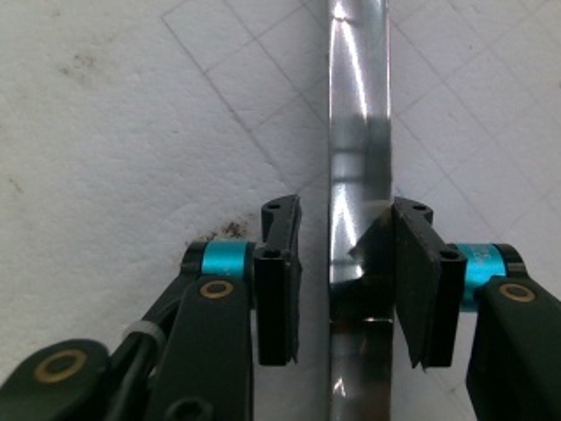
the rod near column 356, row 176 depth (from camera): 9 cm
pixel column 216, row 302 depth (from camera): 7 cm
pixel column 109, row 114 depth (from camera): 12 cm
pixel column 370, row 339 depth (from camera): 9 cm
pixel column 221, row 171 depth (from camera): 12 cm
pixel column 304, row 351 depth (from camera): 11 cm
